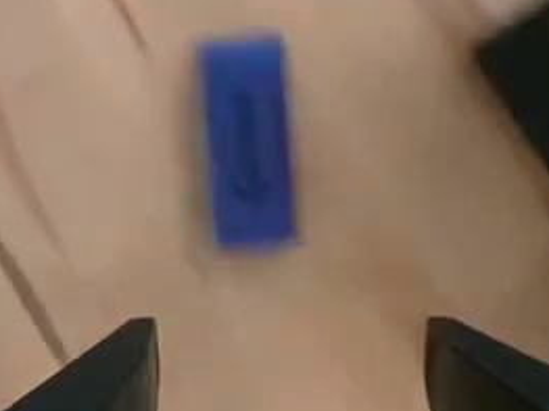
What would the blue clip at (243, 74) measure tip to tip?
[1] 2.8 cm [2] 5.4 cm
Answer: 2
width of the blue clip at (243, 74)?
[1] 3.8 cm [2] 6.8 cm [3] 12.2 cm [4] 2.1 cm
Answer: 4
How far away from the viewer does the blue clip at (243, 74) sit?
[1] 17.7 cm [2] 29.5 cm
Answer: 1
